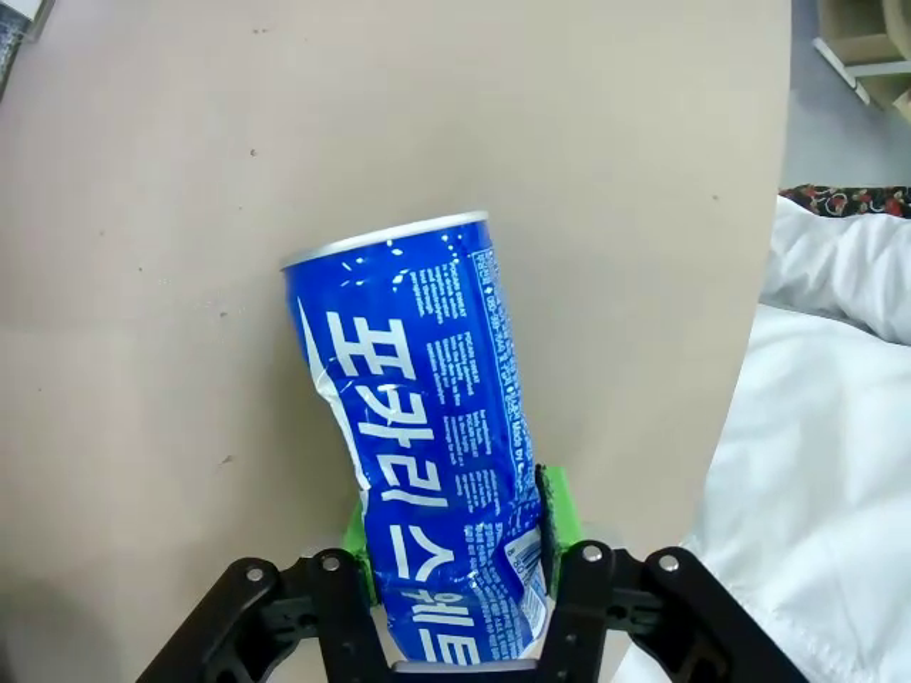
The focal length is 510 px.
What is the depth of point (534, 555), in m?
0.12
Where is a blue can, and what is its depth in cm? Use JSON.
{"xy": [400, 316], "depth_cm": 9.5}
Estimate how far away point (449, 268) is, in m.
0.09
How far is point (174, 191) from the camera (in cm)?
12.2
